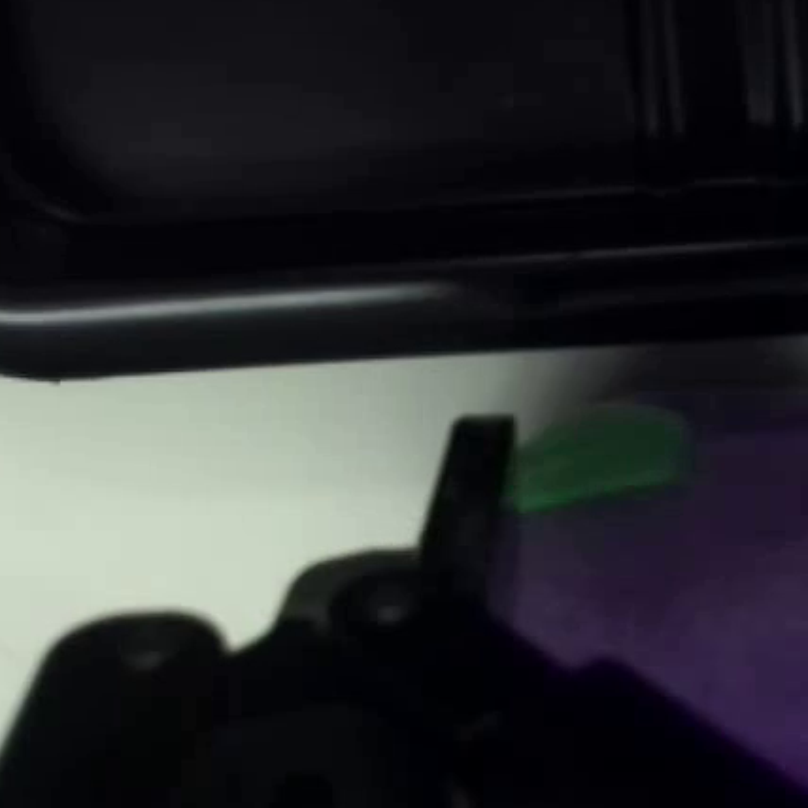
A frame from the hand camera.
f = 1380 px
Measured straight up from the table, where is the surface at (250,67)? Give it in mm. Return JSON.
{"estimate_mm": 0}
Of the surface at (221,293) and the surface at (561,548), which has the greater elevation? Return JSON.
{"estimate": "surface at (561,548)"}
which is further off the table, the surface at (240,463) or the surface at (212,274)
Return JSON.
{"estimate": "surface at (212,274)"}
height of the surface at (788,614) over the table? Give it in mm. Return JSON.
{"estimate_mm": 65}
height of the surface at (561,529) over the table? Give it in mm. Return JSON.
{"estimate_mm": 55}
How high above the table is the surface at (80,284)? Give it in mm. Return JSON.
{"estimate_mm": 21}
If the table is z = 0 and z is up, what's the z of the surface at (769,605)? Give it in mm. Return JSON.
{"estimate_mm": 64}
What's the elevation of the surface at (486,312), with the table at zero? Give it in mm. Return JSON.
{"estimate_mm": 25}
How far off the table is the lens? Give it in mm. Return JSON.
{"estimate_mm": 203}
